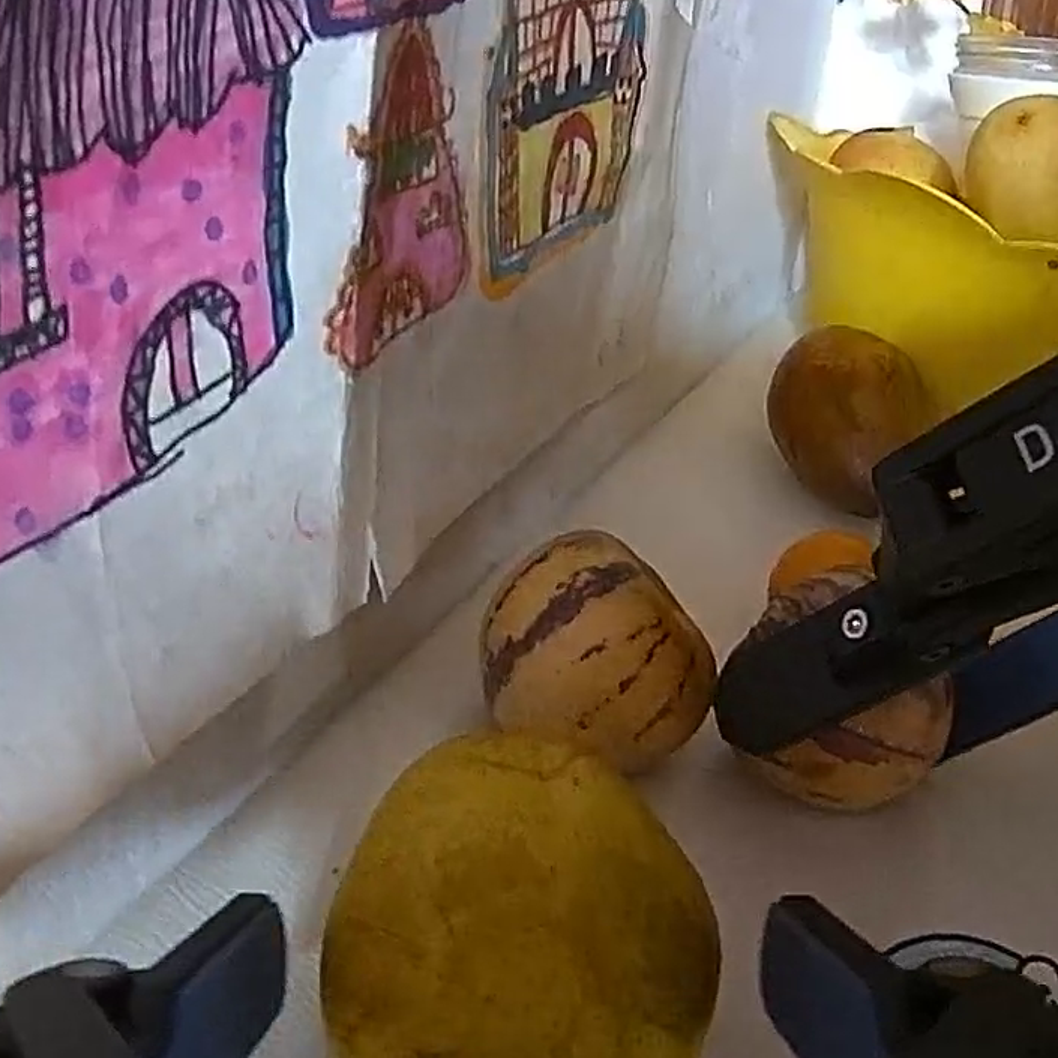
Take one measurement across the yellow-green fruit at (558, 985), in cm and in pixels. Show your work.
Real span ≈ 4.7 cm
Edge pixels: (323, 952), (711, 1008)
Span in the image = √((711 − 323)² + (1008 − 952)²) = 392 px
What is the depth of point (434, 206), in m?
0.185
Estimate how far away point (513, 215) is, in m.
0.213
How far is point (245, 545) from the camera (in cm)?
16.3
